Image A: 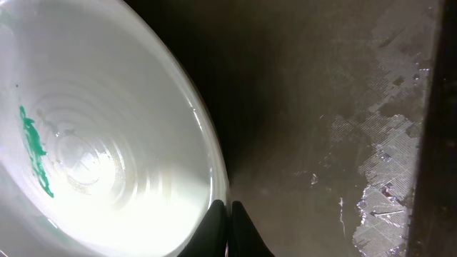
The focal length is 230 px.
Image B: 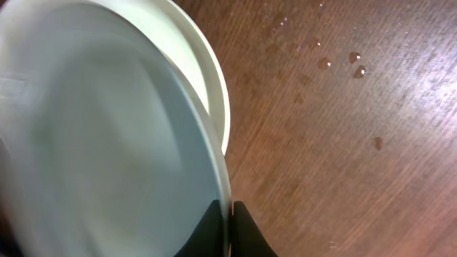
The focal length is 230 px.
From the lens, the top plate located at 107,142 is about 11.3 cm away.
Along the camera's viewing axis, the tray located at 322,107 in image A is 8.7 cm out.
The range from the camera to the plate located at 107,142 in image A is 11.3 cm.
